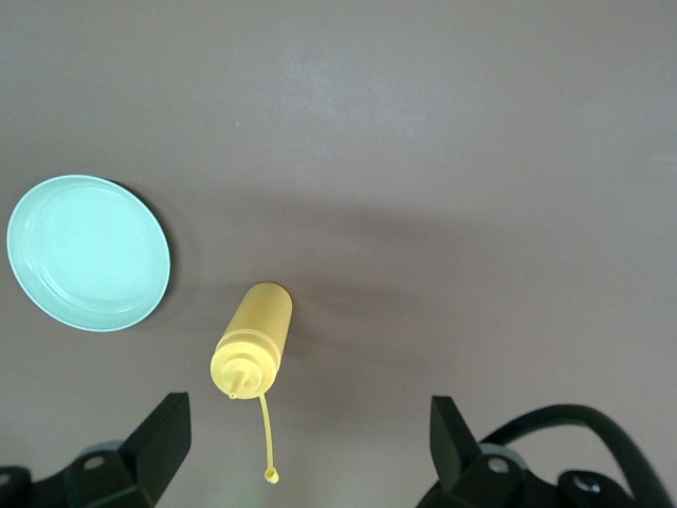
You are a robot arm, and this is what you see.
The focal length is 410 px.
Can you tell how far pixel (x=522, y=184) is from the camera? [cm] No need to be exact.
49 centimeters
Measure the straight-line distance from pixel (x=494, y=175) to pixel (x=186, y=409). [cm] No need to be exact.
45 centimeters
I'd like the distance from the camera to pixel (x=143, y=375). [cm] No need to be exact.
57 centimeters
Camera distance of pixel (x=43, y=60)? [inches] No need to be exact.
18 inches
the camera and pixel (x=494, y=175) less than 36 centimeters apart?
no
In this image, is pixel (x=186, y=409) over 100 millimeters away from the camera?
yes
